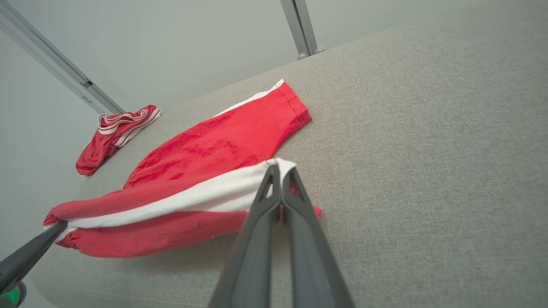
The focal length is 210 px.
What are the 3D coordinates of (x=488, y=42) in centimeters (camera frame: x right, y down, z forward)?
(30.1, -15.8, 28.0)

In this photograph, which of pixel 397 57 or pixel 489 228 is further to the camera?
pixel 397 57

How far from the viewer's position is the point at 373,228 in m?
0.20

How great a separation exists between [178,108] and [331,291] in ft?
2.02

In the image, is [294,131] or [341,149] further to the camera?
[294,131]

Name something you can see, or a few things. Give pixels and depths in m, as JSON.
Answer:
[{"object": "garment", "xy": [213, 145], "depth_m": 0.345}]

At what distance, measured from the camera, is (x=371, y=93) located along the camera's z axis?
30.0cm

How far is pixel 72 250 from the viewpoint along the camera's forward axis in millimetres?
383

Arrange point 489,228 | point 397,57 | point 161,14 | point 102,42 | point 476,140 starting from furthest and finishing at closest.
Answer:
point 102,42 > point 161,14 > point 397,57 > point 476,140 > point 489,228

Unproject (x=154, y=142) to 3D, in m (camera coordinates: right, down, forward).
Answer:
(-0.276, -0.028, 0.484)

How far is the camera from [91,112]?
937mm

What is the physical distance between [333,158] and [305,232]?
0.657 feet

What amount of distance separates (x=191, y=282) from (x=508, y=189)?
0.34 meters

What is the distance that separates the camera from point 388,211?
0.20 m

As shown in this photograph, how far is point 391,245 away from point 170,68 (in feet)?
3.33

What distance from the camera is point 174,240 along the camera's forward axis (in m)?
0.19

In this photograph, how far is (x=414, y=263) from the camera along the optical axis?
0.18m

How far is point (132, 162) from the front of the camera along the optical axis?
471 millimetres
